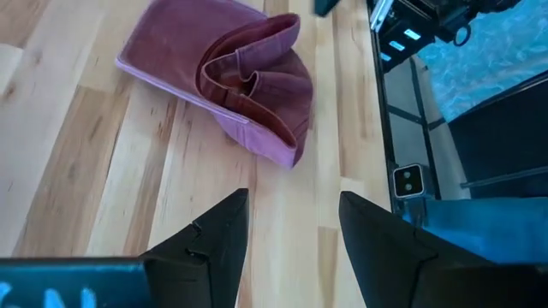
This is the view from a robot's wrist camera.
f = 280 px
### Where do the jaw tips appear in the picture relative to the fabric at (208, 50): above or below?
The jaw tips appear below the fabric at (208, 50) in the picture.

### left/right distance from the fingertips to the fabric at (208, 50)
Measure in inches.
3.5 inches to the left to line up with the fabric at (208, 50).

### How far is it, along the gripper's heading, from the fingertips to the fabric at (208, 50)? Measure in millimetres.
Something like 245 millimetres.

